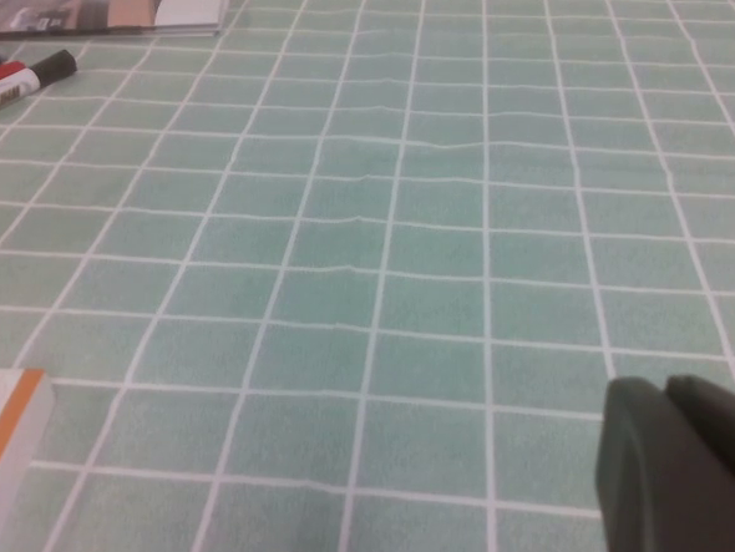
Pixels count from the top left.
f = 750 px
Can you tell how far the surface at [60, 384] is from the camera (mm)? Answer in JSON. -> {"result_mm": 303}
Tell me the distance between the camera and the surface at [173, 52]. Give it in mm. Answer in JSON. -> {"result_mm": 550}
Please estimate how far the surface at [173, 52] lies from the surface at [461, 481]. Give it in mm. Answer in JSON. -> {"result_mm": 408}
